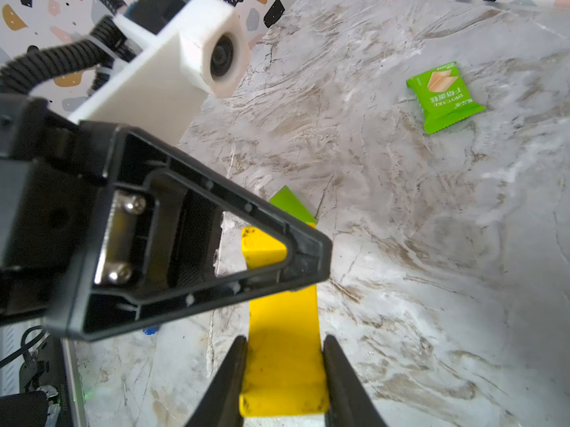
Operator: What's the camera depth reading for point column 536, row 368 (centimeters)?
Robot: 17.3
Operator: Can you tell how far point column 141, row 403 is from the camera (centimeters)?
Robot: 27.8
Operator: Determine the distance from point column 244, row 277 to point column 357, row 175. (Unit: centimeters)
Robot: 23.4
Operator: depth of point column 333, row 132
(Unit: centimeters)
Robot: 32.0
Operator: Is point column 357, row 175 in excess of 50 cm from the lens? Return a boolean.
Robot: False
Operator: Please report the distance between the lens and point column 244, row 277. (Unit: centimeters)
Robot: 8.2
